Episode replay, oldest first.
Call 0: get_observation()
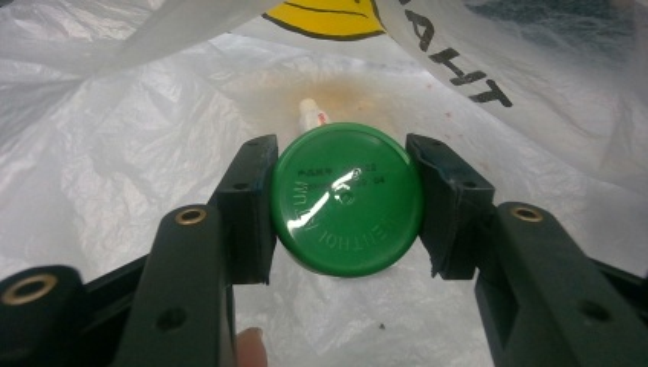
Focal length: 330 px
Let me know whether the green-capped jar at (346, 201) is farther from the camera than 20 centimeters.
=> No.
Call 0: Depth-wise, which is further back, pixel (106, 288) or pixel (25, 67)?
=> Pixel (25, 67).
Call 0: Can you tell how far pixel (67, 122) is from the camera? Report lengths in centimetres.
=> 21.4 centimeters.
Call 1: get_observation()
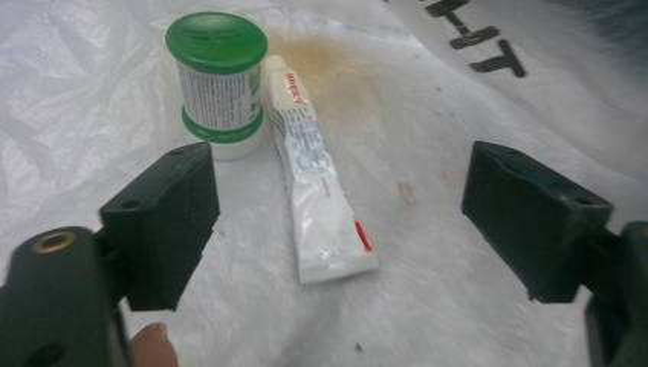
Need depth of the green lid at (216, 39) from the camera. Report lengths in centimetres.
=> 13.3 centimeters.
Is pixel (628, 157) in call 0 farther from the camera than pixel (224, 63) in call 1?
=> Yes.
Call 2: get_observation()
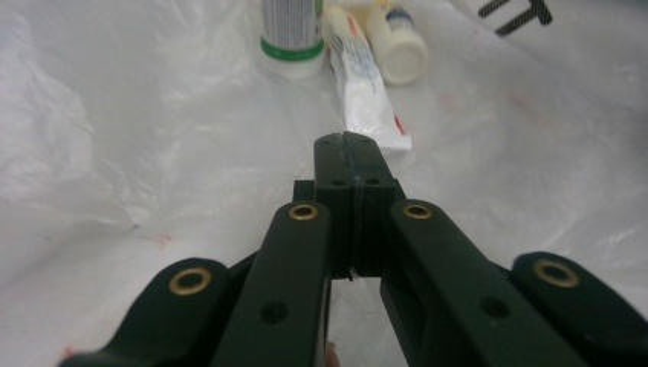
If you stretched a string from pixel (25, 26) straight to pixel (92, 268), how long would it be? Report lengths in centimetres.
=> 18.3 centimeters.
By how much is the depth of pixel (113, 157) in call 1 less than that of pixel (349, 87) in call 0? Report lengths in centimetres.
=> 13.4 centimeters.
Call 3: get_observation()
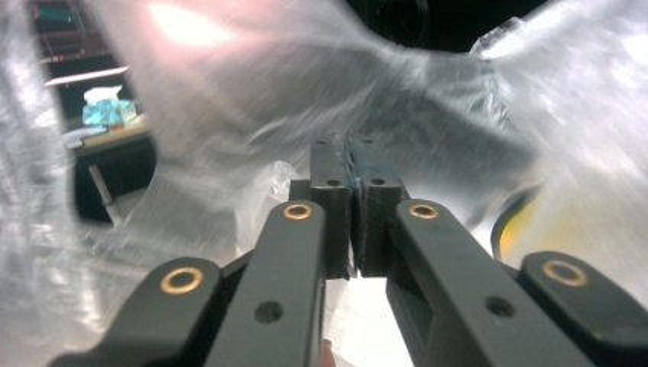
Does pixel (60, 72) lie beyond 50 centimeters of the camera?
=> Yes.
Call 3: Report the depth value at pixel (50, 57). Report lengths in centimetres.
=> 111.8 centimeters.
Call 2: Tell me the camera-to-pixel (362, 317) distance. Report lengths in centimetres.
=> 11.6 centimeters.
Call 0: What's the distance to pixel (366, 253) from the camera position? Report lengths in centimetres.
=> 8.7 centimeters.
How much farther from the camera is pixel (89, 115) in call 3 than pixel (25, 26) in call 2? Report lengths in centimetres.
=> 83.9 centimeters.
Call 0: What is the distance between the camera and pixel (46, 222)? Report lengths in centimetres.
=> 17.5 centimeters.
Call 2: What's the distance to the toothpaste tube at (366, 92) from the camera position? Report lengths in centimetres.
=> 18.1 centimeters.
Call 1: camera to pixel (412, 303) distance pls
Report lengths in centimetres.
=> 13.9 centimeters.
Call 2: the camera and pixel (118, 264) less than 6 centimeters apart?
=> No.
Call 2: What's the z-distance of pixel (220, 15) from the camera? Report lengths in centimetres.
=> 22.6 centimeters.
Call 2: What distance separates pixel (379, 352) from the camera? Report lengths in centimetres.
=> 11.0 centimeters.
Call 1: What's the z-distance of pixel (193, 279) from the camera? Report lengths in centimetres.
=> 12.6 centimeters.
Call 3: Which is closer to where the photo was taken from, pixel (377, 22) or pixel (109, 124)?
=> Pixel (109, 124).
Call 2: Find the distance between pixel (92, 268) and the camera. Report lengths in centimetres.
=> 11.8 centimeters.
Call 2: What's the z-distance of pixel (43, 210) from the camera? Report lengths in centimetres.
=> 13.1 centimeters.
